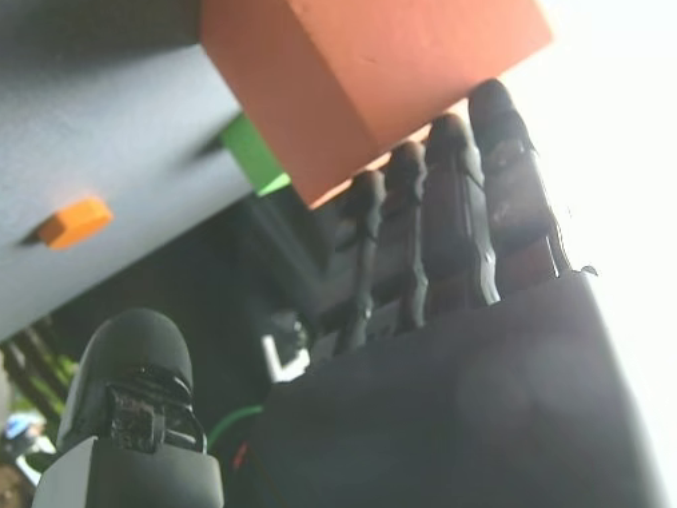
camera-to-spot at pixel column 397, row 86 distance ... 14 centimeters
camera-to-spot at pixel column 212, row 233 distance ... 78 centimeters
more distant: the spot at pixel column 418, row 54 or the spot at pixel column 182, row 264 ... The spot at pixel column 182, row 264
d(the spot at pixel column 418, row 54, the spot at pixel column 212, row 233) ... 68 centimeters
